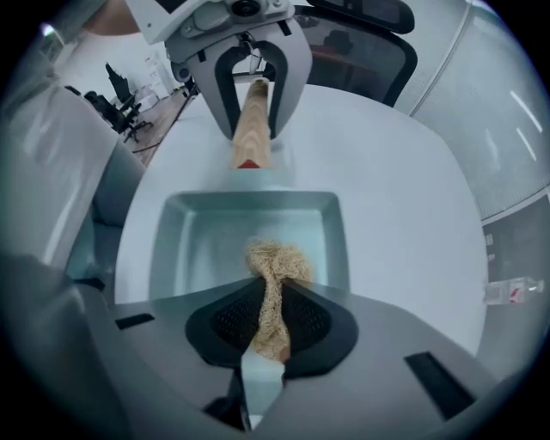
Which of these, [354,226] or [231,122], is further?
[354,226]

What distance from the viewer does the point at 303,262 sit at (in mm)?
114

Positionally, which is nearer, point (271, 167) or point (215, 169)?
point (271, 167)

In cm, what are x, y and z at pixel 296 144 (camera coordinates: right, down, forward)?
(2.6, -10.3, 16.9)

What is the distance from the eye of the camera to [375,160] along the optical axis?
0.545 ft

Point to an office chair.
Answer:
(361,35)

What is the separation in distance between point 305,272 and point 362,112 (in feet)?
1.16

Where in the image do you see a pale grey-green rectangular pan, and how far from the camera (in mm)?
(194, 248), 117 mm

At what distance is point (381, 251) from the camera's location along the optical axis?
4.84 inches

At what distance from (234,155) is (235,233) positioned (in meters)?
0.07

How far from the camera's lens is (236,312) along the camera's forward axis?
0.210 ft

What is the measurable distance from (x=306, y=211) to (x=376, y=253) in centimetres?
9.4

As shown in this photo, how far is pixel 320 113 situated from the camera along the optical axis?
200mm

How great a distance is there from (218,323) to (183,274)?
3.50 inches

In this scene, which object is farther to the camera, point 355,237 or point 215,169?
point 215,169

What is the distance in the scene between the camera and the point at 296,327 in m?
0.07

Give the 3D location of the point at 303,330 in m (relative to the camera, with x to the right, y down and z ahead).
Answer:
(0.017, 0.072, 0.066)

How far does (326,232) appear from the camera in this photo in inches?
4.83

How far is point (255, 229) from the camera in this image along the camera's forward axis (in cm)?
12.6
